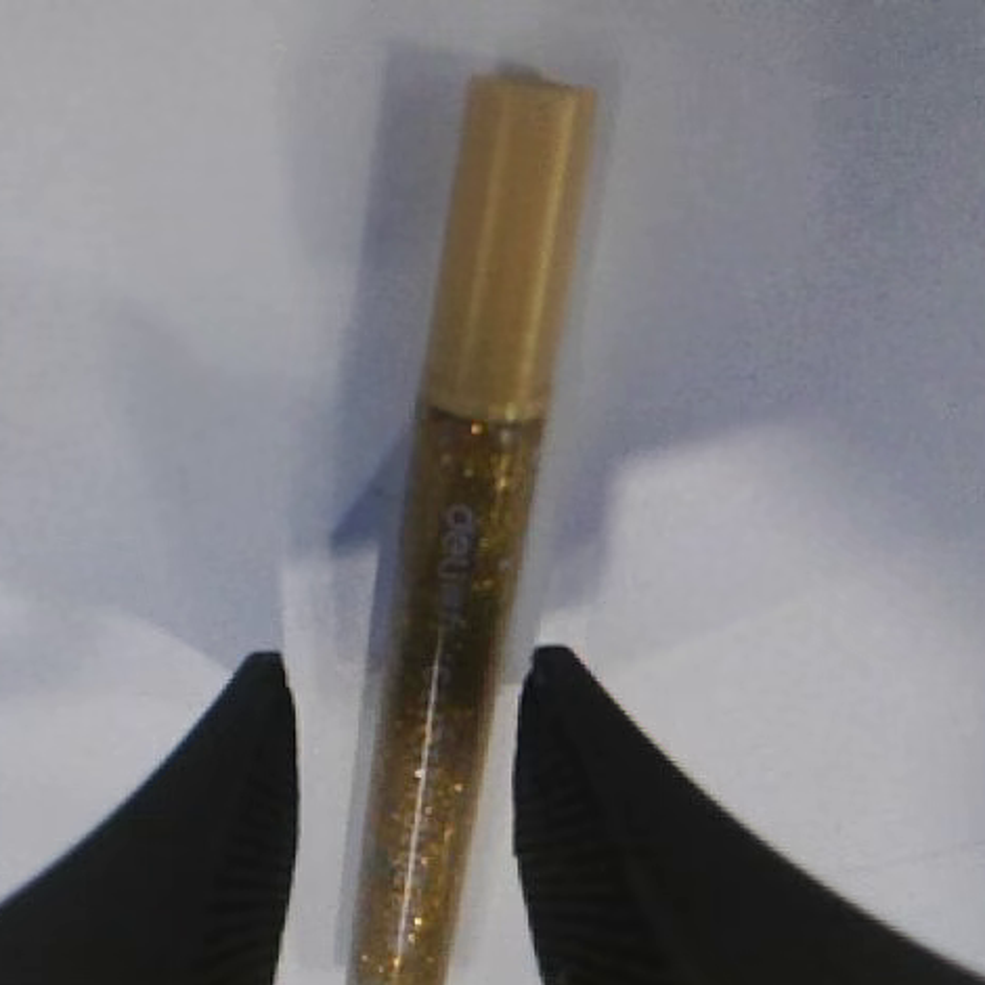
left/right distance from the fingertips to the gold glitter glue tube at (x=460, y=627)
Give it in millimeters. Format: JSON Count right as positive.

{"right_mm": 7}

